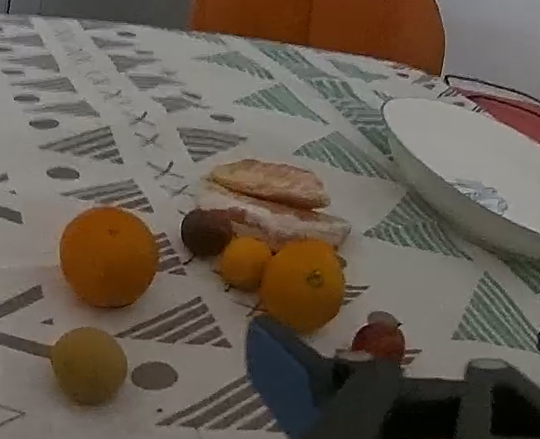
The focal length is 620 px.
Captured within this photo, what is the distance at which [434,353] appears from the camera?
0.972ft

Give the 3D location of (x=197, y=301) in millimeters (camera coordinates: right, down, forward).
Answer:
(-32, 36, 275)

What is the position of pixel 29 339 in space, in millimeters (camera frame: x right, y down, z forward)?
(-90, 47, 221)

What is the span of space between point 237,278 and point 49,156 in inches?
5.16

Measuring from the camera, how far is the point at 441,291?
343 mm

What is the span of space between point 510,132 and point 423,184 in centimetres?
18.2

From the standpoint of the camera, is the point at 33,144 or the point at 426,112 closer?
the point at 33,144

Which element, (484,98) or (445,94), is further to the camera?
(484,98)

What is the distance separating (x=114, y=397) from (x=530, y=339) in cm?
24.1

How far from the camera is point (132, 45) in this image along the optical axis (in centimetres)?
52.9

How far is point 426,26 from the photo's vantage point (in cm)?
98.3

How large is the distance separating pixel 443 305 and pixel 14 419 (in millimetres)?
232

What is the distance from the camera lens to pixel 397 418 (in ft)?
0.31

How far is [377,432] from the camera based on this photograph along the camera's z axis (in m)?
0.08

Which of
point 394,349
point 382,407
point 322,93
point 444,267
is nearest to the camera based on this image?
point 382,407

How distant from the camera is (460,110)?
532 millimetres

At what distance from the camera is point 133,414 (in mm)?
210

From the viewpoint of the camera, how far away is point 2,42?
455mm

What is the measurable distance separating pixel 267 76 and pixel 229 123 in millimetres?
143

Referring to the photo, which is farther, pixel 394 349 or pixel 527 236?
pixel 527 236

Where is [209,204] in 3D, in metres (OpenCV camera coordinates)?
(-0.033, -0.008, 0.332)

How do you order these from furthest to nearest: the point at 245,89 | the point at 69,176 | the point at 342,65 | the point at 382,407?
the point at 342,65 → the point at 245,89 → the point at 69,176 → the point at 382,407

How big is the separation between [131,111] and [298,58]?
11.24 inches
